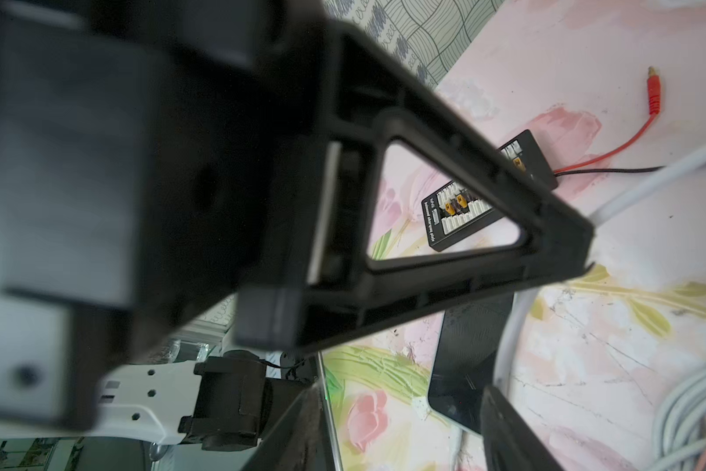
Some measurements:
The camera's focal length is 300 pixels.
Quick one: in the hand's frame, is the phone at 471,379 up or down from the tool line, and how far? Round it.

13 centimeters down

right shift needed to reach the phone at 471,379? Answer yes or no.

yes

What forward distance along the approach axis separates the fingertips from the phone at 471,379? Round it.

12 centimeters

